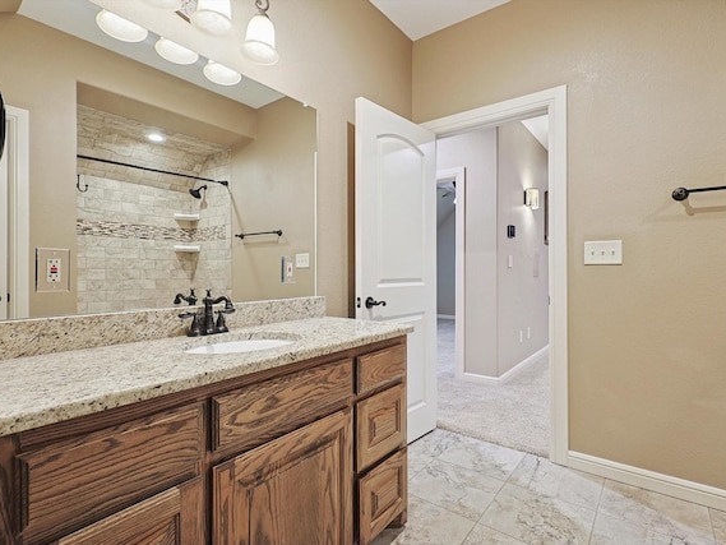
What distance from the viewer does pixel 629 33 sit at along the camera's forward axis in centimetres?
194

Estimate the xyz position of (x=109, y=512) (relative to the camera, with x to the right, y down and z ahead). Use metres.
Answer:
(-0.48, 0.46, 0.73)

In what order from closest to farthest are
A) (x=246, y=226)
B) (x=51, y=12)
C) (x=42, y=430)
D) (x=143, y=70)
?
(x=42, y=430), (x=51, y=12), (x=143, y=70), (x=246, y=226)

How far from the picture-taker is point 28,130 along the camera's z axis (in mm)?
1090

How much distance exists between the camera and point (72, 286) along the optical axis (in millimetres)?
1182

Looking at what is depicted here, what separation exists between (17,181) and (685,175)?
2.60m

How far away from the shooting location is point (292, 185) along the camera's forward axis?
74.6 inches

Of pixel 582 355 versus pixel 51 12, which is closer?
pixel 51 12

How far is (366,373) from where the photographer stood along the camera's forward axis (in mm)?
1370

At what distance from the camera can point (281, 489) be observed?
3.45 feet

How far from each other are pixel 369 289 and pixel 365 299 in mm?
60

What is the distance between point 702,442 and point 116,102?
281 centimetres

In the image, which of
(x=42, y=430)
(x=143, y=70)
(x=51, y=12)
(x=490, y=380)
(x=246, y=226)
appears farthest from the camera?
(x=490, y=380)

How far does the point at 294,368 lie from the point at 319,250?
1.01 m

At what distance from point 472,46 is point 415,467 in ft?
8.39

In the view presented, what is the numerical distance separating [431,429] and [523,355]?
201 centimetres

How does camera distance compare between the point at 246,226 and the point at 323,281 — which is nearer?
the point at 246,226

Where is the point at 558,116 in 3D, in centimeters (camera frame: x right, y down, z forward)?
(107, -86, 211)

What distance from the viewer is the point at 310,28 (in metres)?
2.00

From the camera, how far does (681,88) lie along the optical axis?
1817 mm

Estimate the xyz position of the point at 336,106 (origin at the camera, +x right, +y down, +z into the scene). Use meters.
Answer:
(-0.15, -0.93, 2.14)

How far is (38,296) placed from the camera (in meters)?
1.11

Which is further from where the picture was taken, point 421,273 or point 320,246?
point 421,273
